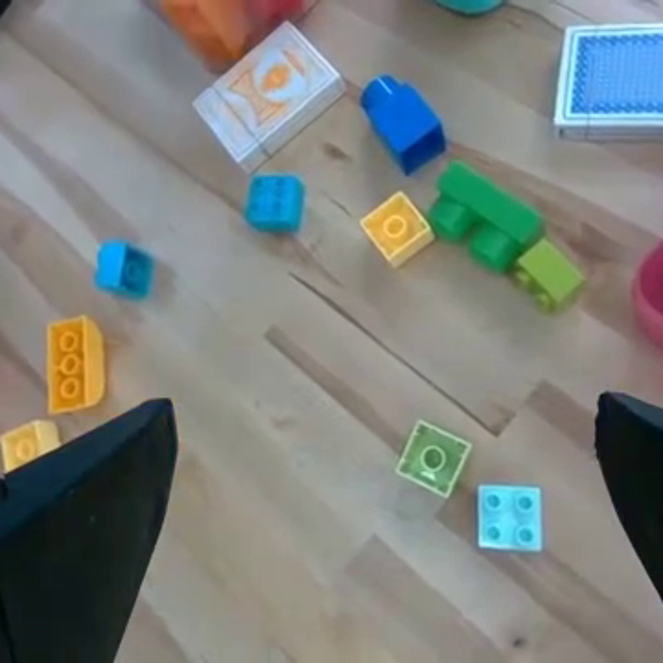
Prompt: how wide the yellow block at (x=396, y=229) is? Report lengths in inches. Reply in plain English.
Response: The real width of the yellow block at (x=396, y=229) is roughly 1.3 inches.

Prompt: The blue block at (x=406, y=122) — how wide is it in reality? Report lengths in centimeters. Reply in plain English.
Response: The width across the blue block at (x=406, y=122) works out to 3.3 centimeters.

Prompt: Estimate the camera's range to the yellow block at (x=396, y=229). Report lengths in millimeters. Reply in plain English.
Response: The estimated depth of the yellow block at (x=396, y=229) from the camera is 368 millimeters.

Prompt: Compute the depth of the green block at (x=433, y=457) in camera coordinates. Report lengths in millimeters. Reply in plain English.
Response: The green block at (x=433, y=457) sits 330 millimeters from the camera.

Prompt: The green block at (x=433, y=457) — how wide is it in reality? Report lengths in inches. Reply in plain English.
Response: The estimated width of the green block at (x=433, y=457) is 1.3 inches.

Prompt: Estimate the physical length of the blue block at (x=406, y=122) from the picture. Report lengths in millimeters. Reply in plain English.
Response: In the real world, the longest dimension of the blue block at (x=406, y=122) is about 62 millimeters.

